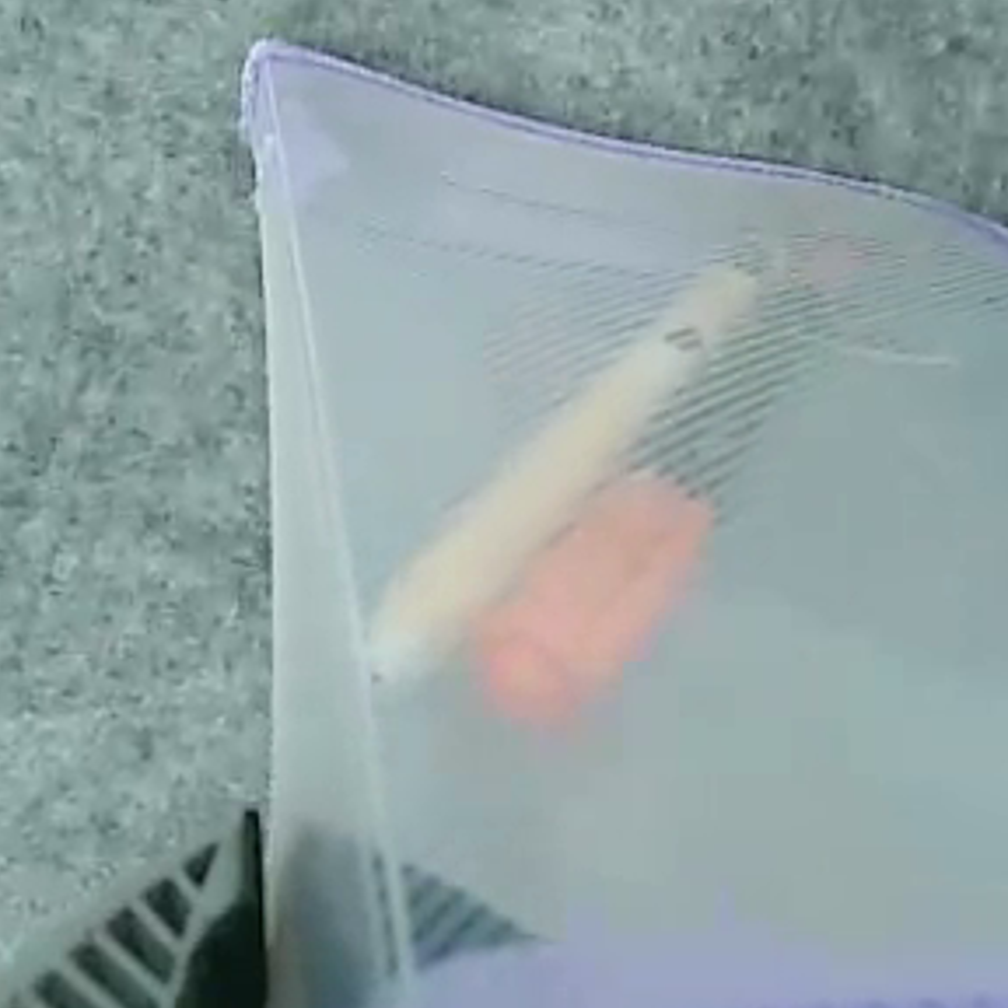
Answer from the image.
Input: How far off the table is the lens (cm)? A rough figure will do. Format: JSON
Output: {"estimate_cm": 27}
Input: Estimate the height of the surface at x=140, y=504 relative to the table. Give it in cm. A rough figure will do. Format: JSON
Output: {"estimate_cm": 0}
